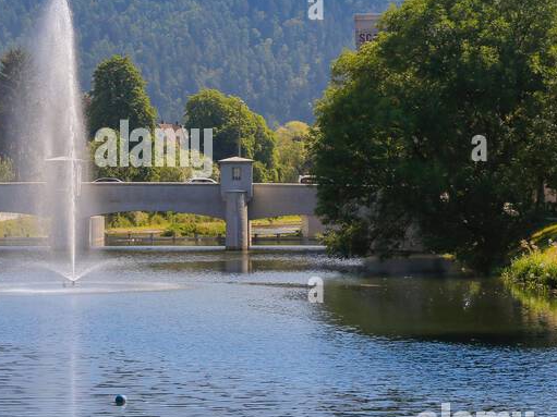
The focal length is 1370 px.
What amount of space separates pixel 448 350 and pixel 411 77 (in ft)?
101

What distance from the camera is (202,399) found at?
27.3 metres

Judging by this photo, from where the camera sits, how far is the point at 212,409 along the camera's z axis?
85.5ft

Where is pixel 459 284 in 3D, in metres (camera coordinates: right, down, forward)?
(7.45, 3.16, 57.87)

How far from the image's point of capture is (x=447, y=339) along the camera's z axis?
123 ft

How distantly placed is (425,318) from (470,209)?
19081 millimetres

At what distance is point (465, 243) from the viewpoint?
204 feet

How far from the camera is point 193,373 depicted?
1218 inches

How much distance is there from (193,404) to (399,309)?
67.5 feet

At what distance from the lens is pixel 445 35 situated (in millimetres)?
61593

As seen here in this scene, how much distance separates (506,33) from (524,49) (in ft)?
3.84

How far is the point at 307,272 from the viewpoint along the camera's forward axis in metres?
66.9

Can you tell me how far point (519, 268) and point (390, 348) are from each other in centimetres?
2304

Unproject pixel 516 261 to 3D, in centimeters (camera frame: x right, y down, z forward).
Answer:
(983, 222, 5833)

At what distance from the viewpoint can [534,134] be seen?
59.9m

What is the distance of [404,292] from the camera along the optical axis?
5409 centimetres

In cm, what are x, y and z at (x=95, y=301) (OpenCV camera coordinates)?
(-661, 335, 4931)
